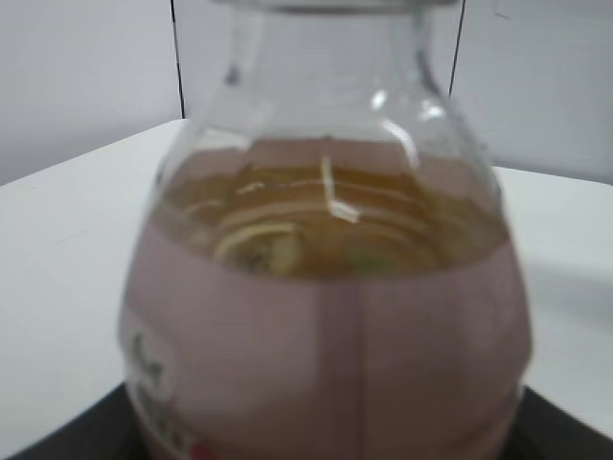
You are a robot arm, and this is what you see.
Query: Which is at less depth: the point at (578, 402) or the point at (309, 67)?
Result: the point at (578, 402)
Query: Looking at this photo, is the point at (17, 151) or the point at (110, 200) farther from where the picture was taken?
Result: the point at (17, 151)
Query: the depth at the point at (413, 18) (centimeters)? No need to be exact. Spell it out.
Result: forty-four centimetres
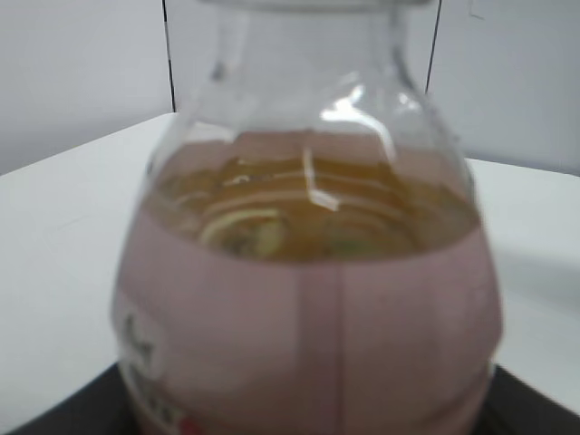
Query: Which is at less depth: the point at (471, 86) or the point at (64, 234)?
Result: the point at (64, 234)
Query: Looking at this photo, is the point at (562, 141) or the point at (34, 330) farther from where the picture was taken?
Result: the point at (562, 141)
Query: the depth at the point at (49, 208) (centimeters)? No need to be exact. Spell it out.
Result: thirty-four centimetres
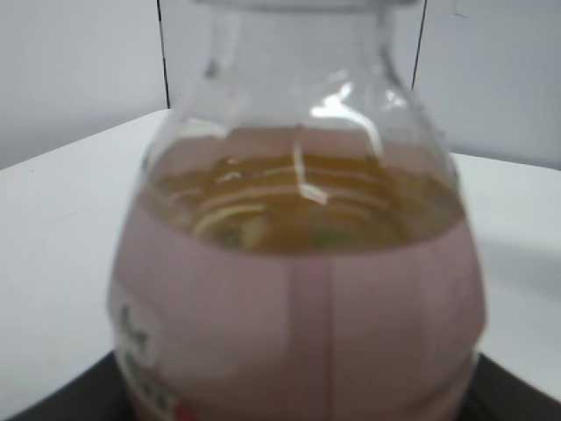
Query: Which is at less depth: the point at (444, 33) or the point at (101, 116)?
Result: the point at (444, 33)
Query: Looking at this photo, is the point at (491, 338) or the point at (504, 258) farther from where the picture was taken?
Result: the point at (504, 258)
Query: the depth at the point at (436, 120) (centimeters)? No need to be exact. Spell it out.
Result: forty-six centimetres
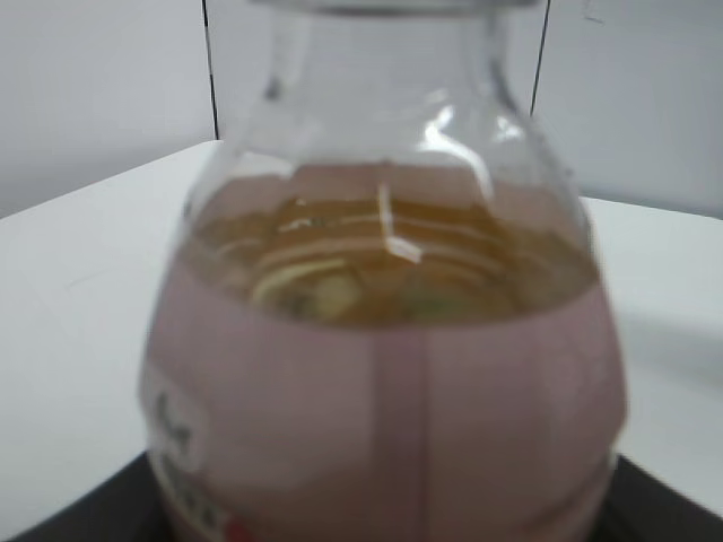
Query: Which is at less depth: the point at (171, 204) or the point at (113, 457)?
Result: the point at (113, 457)
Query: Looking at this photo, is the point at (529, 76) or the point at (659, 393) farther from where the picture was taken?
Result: the point at (529, 76)
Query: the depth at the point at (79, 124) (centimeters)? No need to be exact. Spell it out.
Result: forty-seven centimetres
